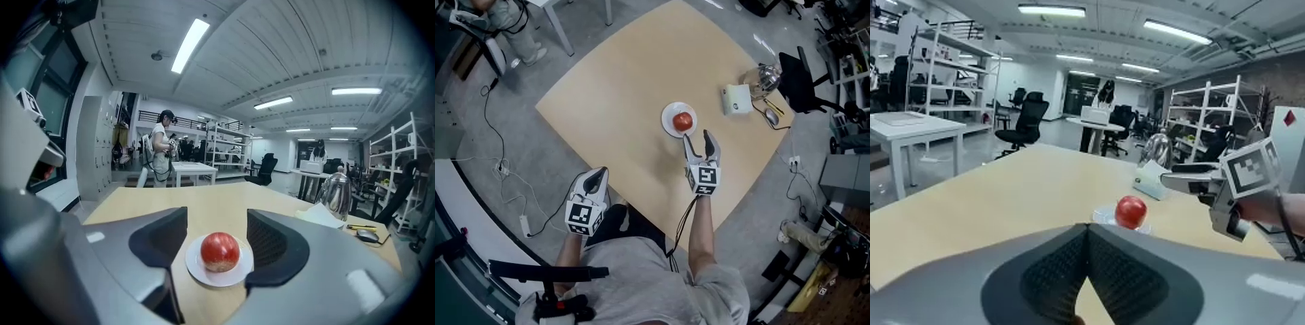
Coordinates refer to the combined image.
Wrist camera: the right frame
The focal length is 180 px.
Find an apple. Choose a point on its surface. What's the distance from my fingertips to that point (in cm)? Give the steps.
Where the fingertips would meet: pixel (1096, 221), depth ~ 11.0 cm
Apple: pixel (1130, 210), depth ~ 38.1 cm
Ahead = object depth - fingertip depth = 38.1 - 11.0 = 27.1 cm
Right of the fingertips ~ 9.7 cm
Down from the fingertips ~ 11.0 cm
Total distance = sqrt(ahead**2 + right**2 + down**2) = sqrt(27.1**2 + 9.7**2 + 11.0**2) = 30.8 cm
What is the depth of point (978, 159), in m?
2.632
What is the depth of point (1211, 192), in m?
0.254
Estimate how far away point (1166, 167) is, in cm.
72.9
